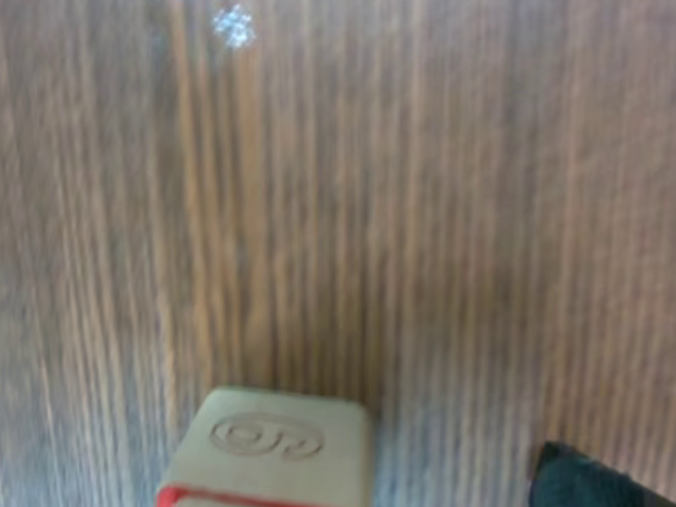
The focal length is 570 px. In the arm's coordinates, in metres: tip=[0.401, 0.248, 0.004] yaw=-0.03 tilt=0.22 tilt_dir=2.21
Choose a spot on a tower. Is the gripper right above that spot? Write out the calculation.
Tower: pixel (263, 448)
Where the gripper would land: (255, 470)
Gap right in the picture ~ 0.001 m
Gap up in the picture ~ 0.007 m
Picture right, in the arm's axes = (cos(yaw), sin(yaw)) = (cos(-0.03), sin(-0.03)) = (1.000, -0.030)
Picture up, in the arm's axes = (-sin(yaw), cos(yaw)) = (0.030, 1.000)
Move = gap right * picture right + gap up * picture up = 0.001 * (1.000, -0.030) + 0.007 * (0.030, 1.000) = (0.001, 0.007) m
Goal = tip + move = (0.401, 0.248) + (0.001, 0.007) = (0.402, 0.255) m
Distance to move = sqrt(0.001**2 + 0.007**2) = 0.007 m
Lined up (within 0.02 m)? 0.007 < 0.02, so yes
